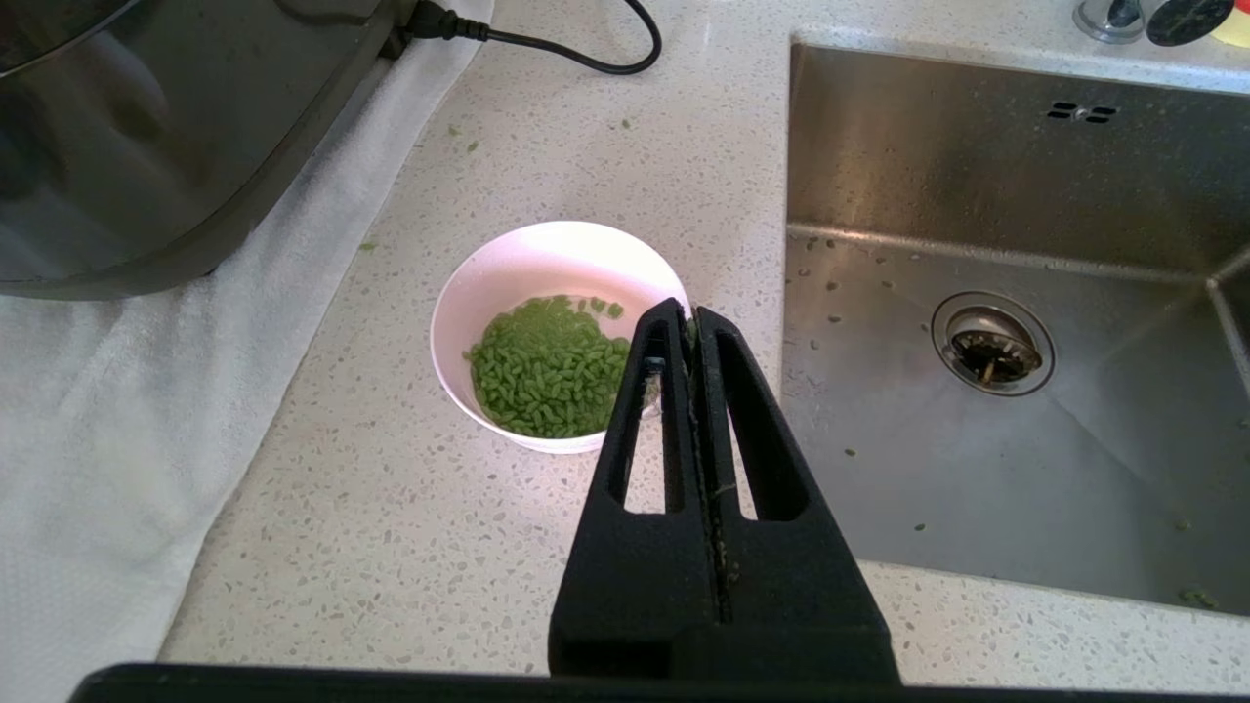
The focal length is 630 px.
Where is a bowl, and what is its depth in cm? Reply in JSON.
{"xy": [553, 257], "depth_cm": 30.7}
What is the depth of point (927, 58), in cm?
46.2
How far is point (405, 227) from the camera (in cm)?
36.0
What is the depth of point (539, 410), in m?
0.297
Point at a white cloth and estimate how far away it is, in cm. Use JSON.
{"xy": [145, 379], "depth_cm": 31.0}
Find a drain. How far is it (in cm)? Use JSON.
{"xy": [991, 340], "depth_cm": 54.9}
